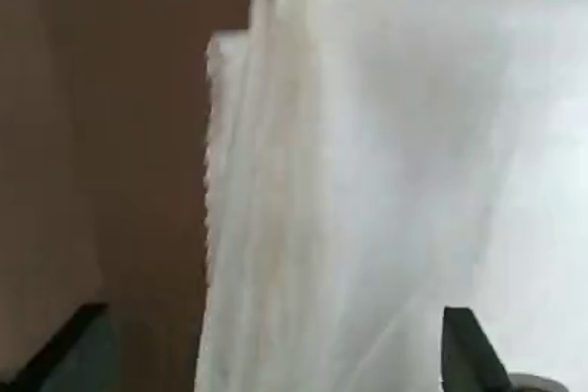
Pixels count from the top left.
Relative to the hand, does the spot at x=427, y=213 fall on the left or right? right
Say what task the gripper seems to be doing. It seems to be handling or folding a white, cloth-like material.
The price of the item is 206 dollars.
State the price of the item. The price of the item is 206 dollars.
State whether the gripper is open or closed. Open
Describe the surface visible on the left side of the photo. A plain brown surface
